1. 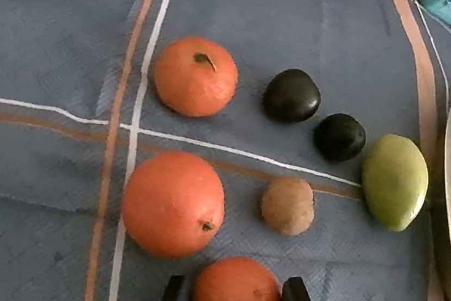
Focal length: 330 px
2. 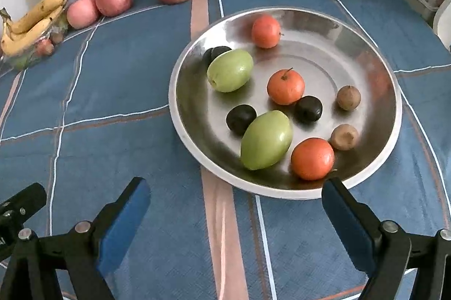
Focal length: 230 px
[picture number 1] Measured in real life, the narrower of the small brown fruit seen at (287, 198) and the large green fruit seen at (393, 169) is the small brown fruit.
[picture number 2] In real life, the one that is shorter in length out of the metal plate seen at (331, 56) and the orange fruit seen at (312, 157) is the orange fruit.
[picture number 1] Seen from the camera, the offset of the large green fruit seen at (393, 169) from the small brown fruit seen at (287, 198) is 6.0 cm to the right, 1.5 cm up and 1.9 cm forward.
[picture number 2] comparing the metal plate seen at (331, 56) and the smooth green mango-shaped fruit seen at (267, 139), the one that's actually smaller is the smooth green mango-shaped fruit.
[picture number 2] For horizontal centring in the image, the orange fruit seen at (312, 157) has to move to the left.
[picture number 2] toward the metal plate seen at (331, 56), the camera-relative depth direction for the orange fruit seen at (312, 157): farther
